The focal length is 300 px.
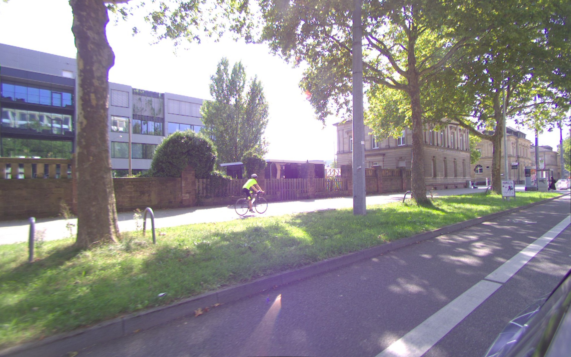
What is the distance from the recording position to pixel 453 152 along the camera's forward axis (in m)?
39.9

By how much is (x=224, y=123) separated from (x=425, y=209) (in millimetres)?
23052

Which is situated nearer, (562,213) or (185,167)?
(562,213)

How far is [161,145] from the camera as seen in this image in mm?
15063

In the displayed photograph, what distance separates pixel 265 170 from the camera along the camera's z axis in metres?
21.2

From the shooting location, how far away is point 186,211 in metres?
13.1

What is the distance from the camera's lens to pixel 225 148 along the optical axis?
30.5 metres

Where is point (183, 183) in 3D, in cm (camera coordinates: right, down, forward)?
(-517, 43, 1548)

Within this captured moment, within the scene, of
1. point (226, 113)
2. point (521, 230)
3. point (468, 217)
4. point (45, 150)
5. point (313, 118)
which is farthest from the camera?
point (45, 150)

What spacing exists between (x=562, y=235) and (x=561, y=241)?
2.65 ft

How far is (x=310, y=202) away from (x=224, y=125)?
16.5 m

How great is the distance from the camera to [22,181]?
11.4 metres

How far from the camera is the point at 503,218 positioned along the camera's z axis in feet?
33.6

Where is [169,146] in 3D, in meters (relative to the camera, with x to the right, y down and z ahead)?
(-5.69, -1.39, 15.00)

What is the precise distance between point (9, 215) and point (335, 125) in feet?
127

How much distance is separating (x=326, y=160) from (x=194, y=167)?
1204 centimetres

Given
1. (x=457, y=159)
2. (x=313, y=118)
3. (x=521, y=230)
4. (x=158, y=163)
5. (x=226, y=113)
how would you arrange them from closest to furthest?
1. (x=521, y=230)
2. (x=158, y=163)
3. (x=313, y=118)
4. (x=226, y=113)
5. (x=457, y=159)

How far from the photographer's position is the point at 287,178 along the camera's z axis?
20.2 metres

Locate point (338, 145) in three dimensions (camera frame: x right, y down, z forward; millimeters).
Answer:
(8470, -4205, 43915)

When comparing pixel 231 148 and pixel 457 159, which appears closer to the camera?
pixel 231 148

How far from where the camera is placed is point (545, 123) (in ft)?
94.2

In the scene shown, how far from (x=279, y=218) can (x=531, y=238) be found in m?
6.70
